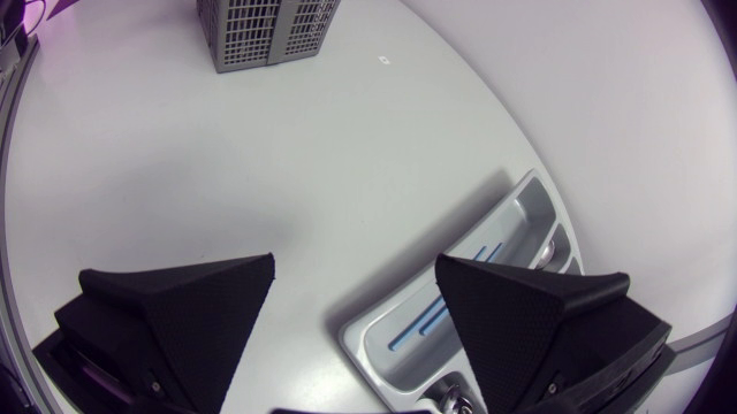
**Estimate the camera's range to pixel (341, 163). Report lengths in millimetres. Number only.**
270

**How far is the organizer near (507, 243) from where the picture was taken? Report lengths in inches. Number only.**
12.7

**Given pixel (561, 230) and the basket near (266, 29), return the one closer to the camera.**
basket near (266, 29)

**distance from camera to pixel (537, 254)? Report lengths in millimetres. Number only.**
261

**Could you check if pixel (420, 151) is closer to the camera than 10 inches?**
No.

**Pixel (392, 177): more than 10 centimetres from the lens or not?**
Yes.

